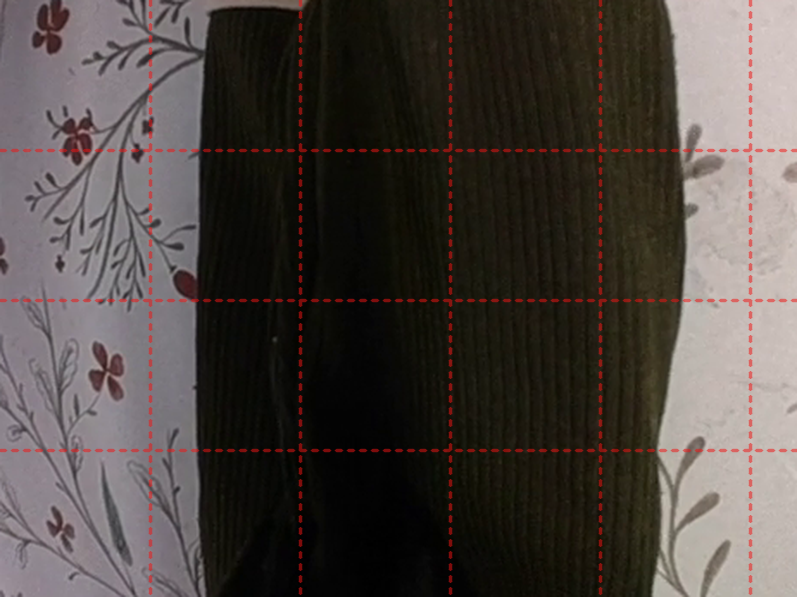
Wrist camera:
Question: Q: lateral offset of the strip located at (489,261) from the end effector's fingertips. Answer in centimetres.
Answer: right 1.8

